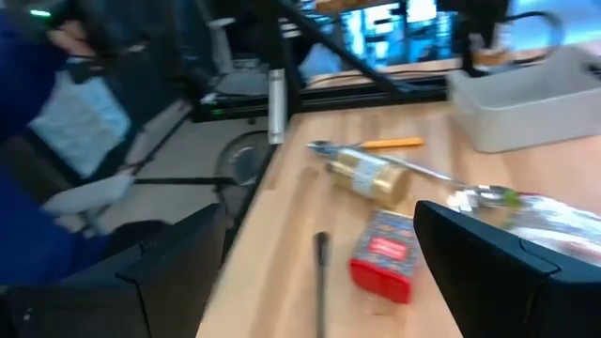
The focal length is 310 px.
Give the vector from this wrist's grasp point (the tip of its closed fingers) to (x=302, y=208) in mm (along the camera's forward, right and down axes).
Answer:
(349, -4, 45)

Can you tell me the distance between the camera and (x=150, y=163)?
7.860ft

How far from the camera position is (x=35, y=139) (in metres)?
1.758

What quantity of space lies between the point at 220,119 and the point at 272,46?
0.832 feet

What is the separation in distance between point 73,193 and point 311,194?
0.488 metres

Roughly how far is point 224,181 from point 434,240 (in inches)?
52.37

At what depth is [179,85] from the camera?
0.715m

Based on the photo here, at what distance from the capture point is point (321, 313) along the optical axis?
330mm

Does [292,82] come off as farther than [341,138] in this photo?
Yes

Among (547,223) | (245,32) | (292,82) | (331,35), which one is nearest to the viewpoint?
(547,223)

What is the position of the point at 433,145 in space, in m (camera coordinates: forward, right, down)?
(0.494, 0.219, -0.034)

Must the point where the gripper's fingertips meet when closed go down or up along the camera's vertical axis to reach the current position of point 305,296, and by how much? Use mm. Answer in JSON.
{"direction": "down", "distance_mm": 131}

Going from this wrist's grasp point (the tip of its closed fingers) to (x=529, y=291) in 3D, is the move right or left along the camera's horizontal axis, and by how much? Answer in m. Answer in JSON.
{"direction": "right", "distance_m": 0.039}

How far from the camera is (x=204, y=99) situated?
0.744 meters

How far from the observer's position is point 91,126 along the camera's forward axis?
7.261 ft

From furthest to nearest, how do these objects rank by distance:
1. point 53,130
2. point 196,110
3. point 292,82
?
point 53,130 → point 196,110 → point 292,82

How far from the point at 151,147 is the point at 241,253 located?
2.509 m

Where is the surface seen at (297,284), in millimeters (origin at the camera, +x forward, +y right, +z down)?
(366, -2, 141)

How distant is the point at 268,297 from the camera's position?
36.2 centimetres

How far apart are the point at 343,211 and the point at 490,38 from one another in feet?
0.971

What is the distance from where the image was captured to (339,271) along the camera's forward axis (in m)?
0.364

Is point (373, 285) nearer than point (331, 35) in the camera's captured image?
Yes

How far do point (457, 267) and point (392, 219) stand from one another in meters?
0.268

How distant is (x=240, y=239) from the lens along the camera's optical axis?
44.1 cm

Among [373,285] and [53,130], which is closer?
[373,285]

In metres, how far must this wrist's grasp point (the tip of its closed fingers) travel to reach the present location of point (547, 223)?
0.287

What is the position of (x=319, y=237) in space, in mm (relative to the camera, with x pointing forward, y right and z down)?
(407, 28, 94)
